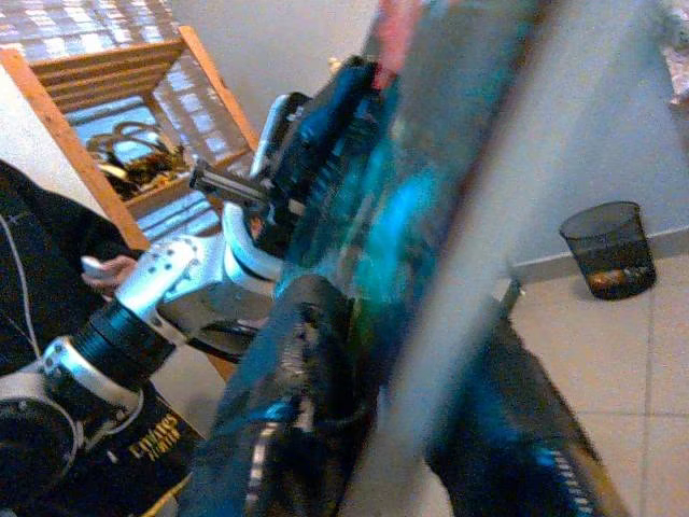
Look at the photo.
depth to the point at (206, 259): 10.8 inches.
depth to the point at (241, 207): 8.6 inches.
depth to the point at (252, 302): 10.5 inches.
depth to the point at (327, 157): 7.4 inches.
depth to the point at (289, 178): 7.9 inches.
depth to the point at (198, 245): 11.2 inches.
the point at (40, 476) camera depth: 11.0 inches.
